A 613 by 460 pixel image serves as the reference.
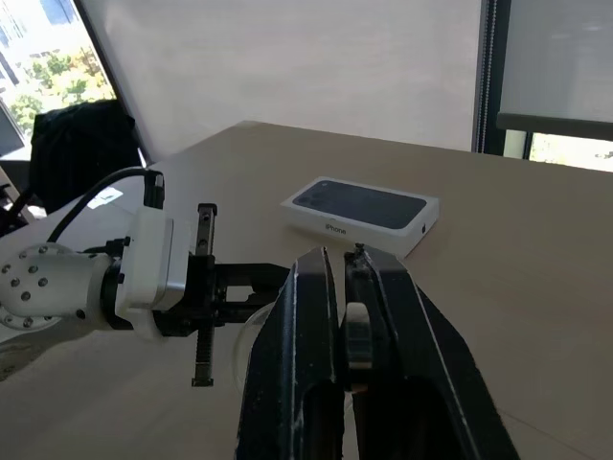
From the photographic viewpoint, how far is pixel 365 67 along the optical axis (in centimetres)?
82.4

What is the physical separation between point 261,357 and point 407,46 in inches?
32.07

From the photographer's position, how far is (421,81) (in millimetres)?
760

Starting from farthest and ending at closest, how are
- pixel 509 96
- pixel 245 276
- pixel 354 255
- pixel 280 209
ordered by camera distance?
pixel 509 96 > pixel 280 209 > pixel 245 276 > pixel 354 255

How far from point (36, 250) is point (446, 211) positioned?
407 millimetres

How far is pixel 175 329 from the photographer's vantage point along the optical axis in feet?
0.813

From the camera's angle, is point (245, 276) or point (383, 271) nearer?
point (383, 271)

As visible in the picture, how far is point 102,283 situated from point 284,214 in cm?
27.3

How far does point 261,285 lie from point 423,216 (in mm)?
219

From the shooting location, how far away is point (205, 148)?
80.0cm

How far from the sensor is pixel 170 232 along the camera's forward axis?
220 mm

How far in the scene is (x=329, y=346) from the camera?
61 millimetres

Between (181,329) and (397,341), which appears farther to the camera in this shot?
(181,329)

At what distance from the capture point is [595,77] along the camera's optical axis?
0.568 metres

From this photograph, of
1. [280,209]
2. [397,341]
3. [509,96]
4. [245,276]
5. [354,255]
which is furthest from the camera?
[509,96]

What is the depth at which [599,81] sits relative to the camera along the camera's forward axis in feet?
1.862

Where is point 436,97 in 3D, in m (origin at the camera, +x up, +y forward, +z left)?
(0.266, 0.756, -0.267)

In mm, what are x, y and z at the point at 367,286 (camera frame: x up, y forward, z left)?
(-11, 76, -13)

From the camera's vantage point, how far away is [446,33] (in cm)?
69.3

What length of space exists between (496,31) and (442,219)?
1.313 feet

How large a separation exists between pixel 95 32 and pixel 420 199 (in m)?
1.512

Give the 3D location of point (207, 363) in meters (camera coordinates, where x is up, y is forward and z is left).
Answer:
(-0.088, 0.249, 0.063)

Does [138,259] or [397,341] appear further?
[138,259]
